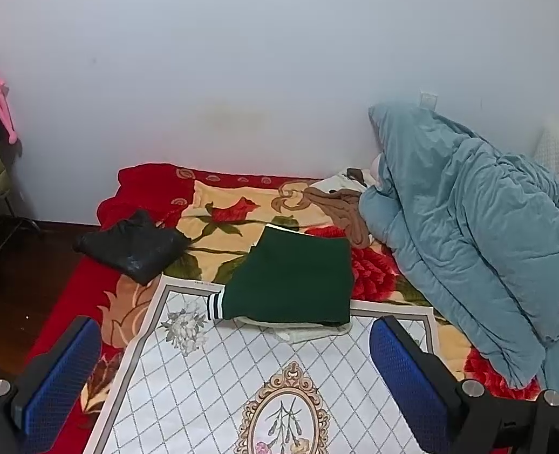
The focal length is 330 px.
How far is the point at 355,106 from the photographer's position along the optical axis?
3.872 ft

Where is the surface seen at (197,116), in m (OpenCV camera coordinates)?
(-0.316, -0.442, 1.215)

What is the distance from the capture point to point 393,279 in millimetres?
970

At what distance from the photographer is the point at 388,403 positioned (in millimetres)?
672

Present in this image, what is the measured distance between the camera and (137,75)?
108.5cm

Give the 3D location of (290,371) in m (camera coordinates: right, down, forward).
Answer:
(0.033, 0.346, 0.735)

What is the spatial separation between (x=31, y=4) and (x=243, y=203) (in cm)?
125.6

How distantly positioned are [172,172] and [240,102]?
42.2 centimetres

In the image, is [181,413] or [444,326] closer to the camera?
[181,413]

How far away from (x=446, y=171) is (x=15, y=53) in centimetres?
174.7

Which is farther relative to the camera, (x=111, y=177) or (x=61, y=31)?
(x=111, y=177)

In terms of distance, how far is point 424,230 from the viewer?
36.14 inches

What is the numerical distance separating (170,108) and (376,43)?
2.741ft

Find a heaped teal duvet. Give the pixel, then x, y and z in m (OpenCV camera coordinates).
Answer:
[473, 232], at (0.544, 0.017, 0.795)

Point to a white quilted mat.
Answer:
(231,437)

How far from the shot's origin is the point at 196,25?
0.979 meters

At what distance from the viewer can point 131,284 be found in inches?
34.97

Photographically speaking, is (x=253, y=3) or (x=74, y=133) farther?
(x=74, y=133)

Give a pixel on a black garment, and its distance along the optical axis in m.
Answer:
(131, 245), 0.933 m

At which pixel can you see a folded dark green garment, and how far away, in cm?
(293,279), 86.4 cm

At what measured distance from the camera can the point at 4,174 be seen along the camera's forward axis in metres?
1.058

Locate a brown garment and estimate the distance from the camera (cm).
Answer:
[341,206], 121.1 cm
